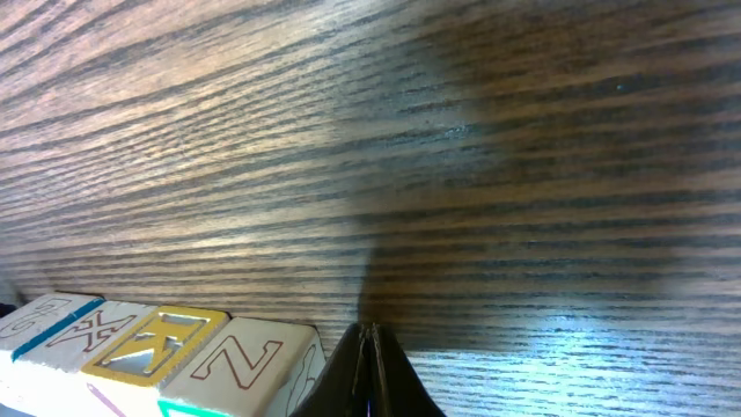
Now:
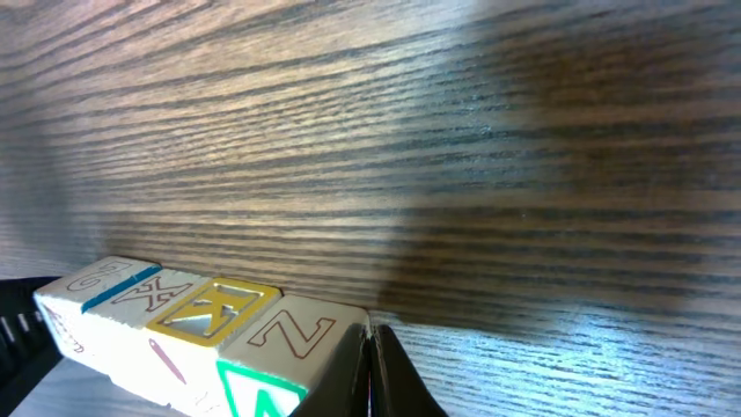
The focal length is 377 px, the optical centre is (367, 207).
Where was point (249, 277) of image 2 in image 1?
[196, 302]
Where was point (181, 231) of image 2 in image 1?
[123, 258]
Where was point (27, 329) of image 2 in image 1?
out of view
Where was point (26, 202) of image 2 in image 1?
out of view
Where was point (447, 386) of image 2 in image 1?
hidden
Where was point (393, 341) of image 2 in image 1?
on the gripper
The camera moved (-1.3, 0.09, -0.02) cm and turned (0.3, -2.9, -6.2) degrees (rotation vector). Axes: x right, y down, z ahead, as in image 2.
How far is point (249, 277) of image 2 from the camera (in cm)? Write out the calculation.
Same point in image 1: (196, 302)
Lens distortion: small
Corrected for the turn = (196, 302) rotated by (-0.3, 2.9, 6.2) degrees = (209, 284)
Shift in x = 209 - 249 = -40 px
Pixels from centre = 209 - 367 = -158 px
Depth = (focal length · move right - pixels from centre · move ahead) / shift = (377 · (-1.3) - (-158) · (-0.02)) / (-40) = (-490.1 - 3.16) / (-40) = -493.26 / (-40) = 12.3 cm
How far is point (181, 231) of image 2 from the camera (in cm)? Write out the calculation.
Same point in image 1: (123, 258)
Lens distortion: small
Corrected for the turn = (123, 258) rotated by (-0.3, 2.9, 6.2) degrees = (145, 234)
Shift in x = 145 - 181 = -36 px
Pixels from centre = 145 - 367 = -222 px
Depth = (focal length · move right - pixels from centre · move ahead) / shift = (377 · (-1.3) - (-222) · (-0.02)) / (-36) = (-490.1 - 4.44) / (-36) = -494.54 / (-36) = 13.7 cm
